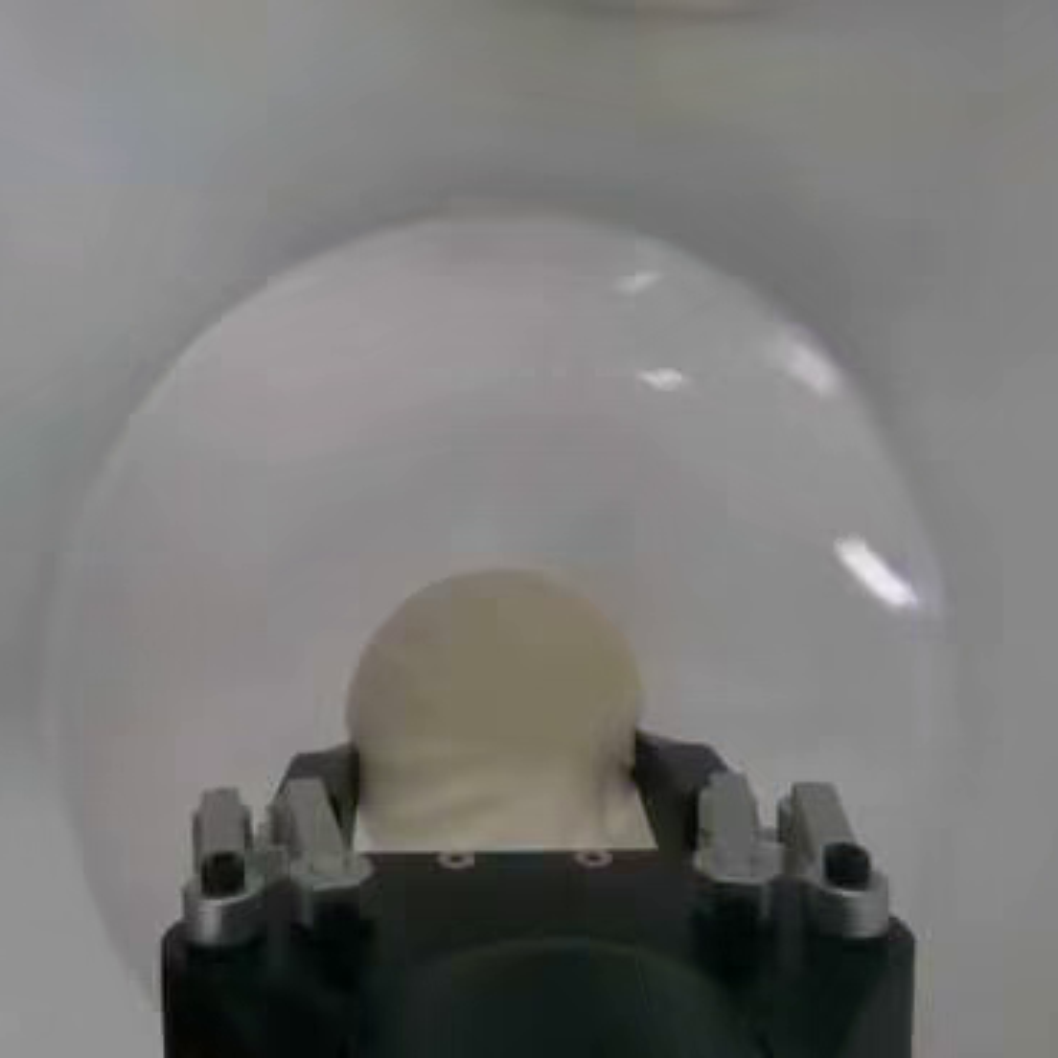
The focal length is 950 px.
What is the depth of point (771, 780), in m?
0.353
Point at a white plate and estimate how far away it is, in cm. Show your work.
Location: (254, 518)
Edge pixels: (53, 613), (931, 554)
Apparent size = √((931 - 53)² + (613 - 554)²) = 880 px
Actual size ≈ 30.4 cm
Distance = focal length × actual size / apparent size = 950 × 30.4 / 880 = 32.8 cm
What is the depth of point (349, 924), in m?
0.148
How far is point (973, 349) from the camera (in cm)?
38.1
